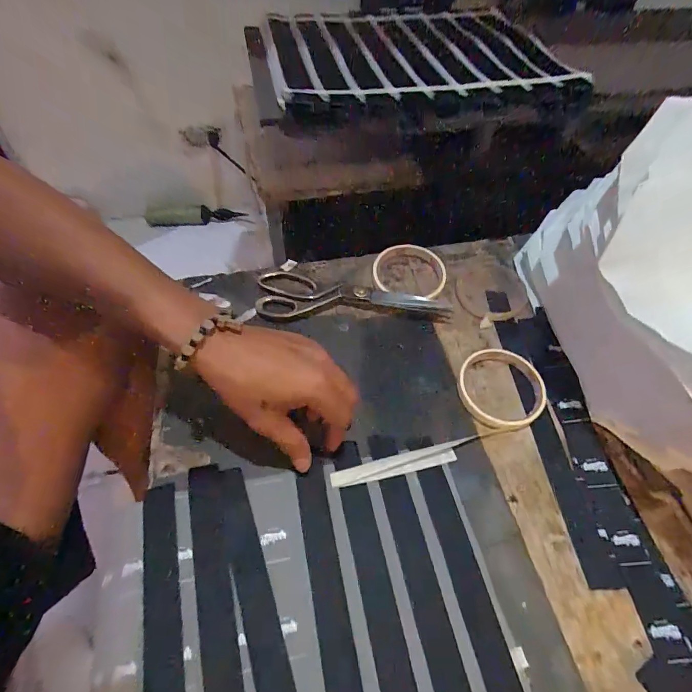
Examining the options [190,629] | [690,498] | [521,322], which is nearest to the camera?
[190,629]

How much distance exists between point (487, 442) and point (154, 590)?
0.305 metres

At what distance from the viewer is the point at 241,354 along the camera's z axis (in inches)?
11.53

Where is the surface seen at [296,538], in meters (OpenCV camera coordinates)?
(-0.040, 0.156, 0.319)

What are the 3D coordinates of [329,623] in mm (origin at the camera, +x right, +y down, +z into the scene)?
(-12, 205, 292)

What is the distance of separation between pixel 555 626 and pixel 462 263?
0.389 meters

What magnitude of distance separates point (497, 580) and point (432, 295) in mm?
290

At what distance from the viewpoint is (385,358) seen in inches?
17.32

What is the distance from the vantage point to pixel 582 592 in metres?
0.314

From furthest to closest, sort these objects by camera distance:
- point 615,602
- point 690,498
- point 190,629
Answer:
1. point 690,498
2. point 615,602
3. point 190,629

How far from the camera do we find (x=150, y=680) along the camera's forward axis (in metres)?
0.263

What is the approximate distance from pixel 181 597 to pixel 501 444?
300 mm

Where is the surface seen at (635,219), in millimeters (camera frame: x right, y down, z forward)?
(243, -106, 332)

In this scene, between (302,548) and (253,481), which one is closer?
(302,548)

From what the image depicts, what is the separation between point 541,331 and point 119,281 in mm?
418

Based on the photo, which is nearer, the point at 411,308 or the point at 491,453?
the point at 491,453

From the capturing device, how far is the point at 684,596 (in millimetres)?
311

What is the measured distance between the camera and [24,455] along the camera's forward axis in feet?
1.179

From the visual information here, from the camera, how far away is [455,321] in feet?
1.512

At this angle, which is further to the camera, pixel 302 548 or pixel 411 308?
pixel 411 308

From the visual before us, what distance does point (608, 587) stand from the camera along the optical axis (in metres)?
0.318

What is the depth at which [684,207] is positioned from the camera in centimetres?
36.2

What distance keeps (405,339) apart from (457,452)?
5.48 inches
